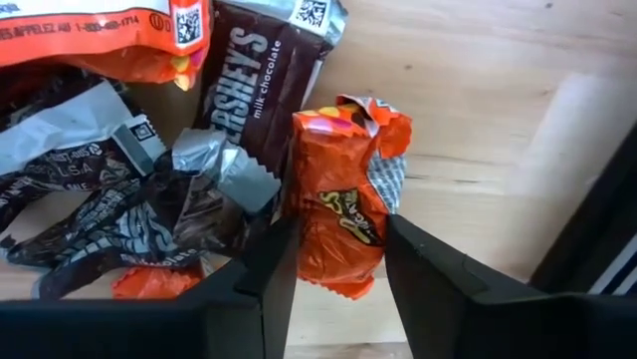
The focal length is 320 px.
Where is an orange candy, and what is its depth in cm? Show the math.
Pixel: (309, 248)
Edge pixels: (321, 286), (357, 99)
Size in the image = sqrt((357 - 321)^2 + (286 - 99)^2) = 190 px
True size: about 5.9 cm
Depth = focal length * true size / size in the image = 320 * 5.9 / 190 = 9.9 cm
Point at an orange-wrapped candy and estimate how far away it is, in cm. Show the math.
Pixel: (343, 215)
Edge pixels: (289, 190), (399, 202)
Size in the image = sqrt((399 - 289)^2 + (202 - 190)^2) = 111 px
True size: about 3.3 cm
Depth = focal length * true size / size in the image = 320 * 3.3 / 111 = 9.5 cm
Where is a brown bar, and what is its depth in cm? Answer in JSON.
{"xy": [260, 69], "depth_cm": 7.5}
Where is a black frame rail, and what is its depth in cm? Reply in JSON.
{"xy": [597, 248], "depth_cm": 12.9}
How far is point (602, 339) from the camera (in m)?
0.036
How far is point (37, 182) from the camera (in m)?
0.073
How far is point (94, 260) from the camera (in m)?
0.088
